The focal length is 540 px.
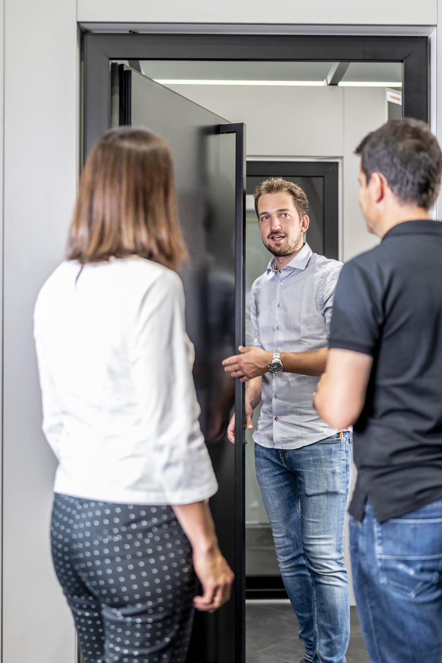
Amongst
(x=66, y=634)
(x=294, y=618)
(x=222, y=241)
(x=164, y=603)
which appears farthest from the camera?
(x=294, y=618)

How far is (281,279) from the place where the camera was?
2.13 m

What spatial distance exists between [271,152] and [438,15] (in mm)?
1227

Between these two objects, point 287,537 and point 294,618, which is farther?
point 294,618

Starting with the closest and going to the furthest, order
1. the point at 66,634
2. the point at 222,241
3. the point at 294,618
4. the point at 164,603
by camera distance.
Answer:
1. the point at 164,603
2. the point at 66,634
3. the point at 222,241
4. the point at 294,618

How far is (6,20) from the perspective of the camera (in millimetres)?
1545

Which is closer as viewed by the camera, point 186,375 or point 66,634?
point 186,375

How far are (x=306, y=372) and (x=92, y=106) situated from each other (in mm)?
1095

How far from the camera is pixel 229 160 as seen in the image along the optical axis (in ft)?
5.93

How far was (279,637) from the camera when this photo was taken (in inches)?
95.2

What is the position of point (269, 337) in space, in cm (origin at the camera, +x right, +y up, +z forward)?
(19, -2, 210)

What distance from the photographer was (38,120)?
1554 mm

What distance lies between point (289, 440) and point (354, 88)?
1.85m

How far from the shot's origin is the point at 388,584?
99cm

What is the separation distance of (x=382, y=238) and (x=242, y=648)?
54.6 inches

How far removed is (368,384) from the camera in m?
1.03

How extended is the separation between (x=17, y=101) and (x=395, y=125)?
3.57ft

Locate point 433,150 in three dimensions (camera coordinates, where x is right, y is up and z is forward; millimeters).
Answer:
(402, 343, 1018)

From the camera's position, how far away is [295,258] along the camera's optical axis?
2102 millimetres

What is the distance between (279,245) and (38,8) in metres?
1.11

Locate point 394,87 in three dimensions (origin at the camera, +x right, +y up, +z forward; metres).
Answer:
(0.89, 1.25, 2.77)

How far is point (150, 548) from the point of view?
35.4 inches

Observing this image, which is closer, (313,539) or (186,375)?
(186,375)
